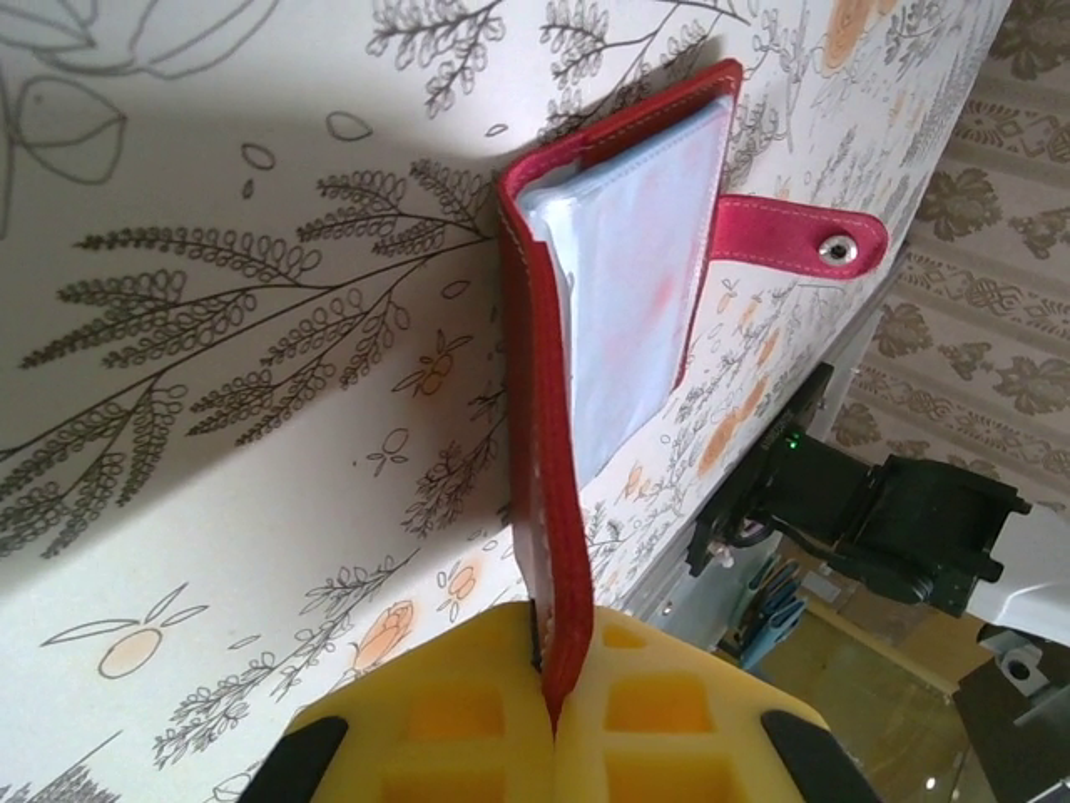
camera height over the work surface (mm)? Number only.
74
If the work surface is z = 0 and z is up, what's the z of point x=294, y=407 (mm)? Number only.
0
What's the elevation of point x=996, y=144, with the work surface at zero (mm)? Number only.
27
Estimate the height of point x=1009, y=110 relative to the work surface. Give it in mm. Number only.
24
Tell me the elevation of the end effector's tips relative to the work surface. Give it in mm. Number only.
48
